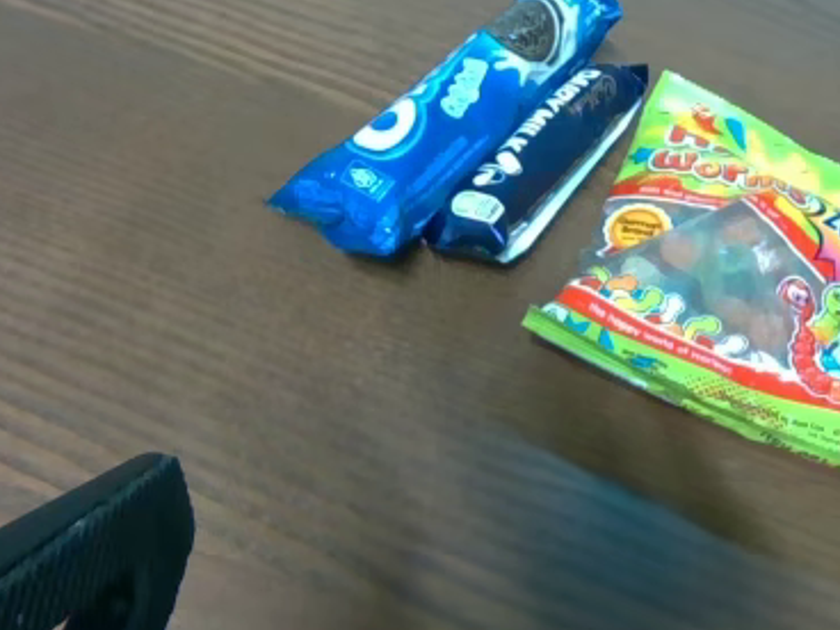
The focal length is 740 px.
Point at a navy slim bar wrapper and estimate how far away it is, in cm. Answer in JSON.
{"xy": [496, 215], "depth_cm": 26.4}
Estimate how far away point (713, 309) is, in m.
0.260
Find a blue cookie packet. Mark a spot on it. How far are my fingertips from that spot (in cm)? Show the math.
Where the fingertips would meet: pixel (517, 498), depth ≈ 9.5 cm
Blue cookie packet: pixel (373, 188), depth ≈ 24.7 cm
Forward = object depth − fingertip depth = 24.7 − 9.5 = 15.2 cm
Right of the fingertips ≈ -4.9 cm
Down from the fingertips ≈ -5.0 cm
Straight-line distance = √(forward² + right² + down²) = √(15.2² + (-4.9)² + (-5.0)²) = 16.7 cm
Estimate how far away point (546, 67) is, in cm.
31.3
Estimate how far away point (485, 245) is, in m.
0.263
